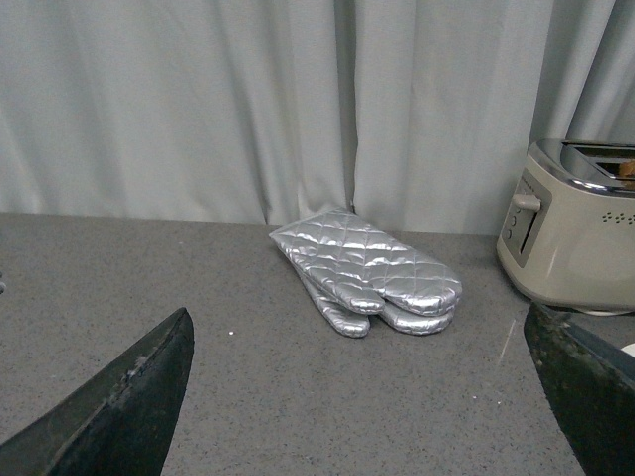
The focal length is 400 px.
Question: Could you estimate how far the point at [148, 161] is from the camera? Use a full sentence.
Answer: From the viewpoint of this photo, the point at [148, 161] is 65.6 cm away.

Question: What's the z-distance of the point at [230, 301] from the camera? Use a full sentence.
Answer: The point at [230, 301] sits 53.1 cm from the camera.

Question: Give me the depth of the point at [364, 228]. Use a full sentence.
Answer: The depth at the point at [364, 228] is 62.5 cm.

